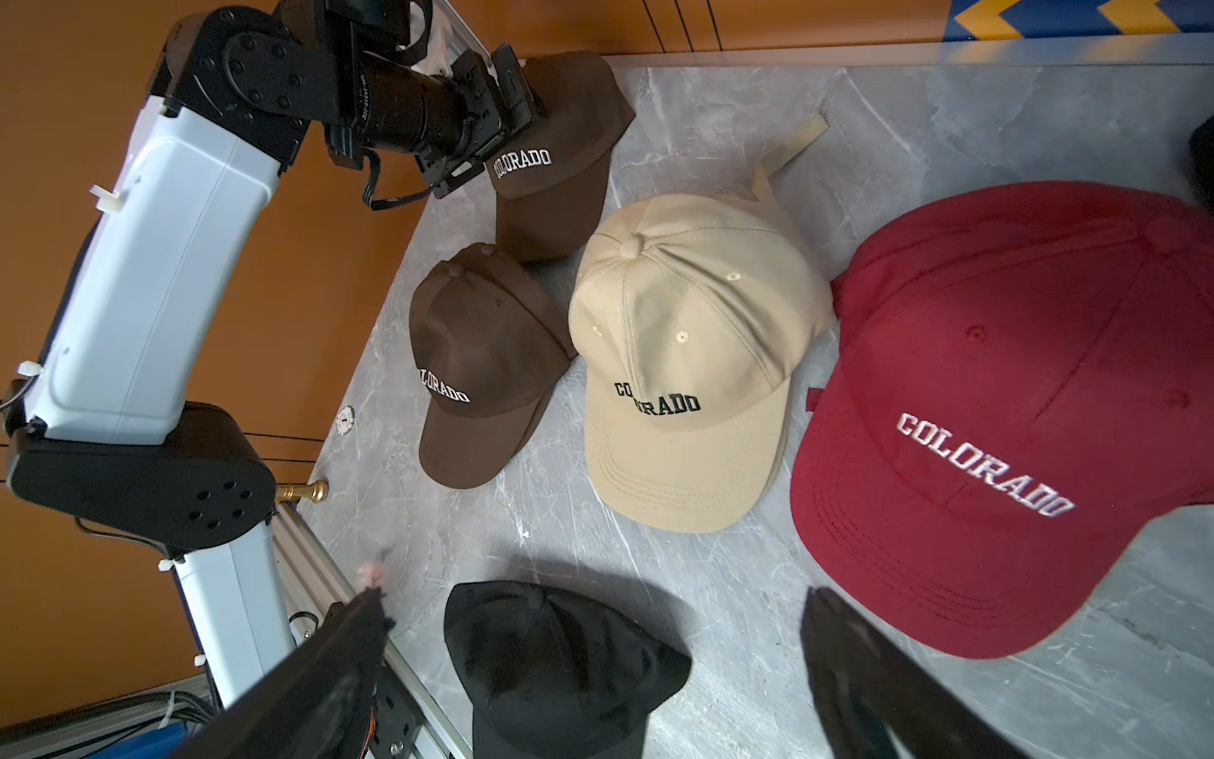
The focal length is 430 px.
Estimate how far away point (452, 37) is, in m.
0.636
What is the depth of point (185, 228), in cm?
23.2
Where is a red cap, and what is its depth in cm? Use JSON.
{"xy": [1009, 433], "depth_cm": 20.3}
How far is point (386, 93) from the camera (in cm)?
28.9
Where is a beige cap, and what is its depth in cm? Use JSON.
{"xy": [702, 309], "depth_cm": 28.8}
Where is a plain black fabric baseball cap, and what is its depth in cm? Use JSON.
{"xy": [563, 670], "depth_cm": 31.9}
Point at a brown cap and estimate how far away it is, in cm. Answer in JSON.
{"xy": [495, 351], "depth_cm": 39.8}
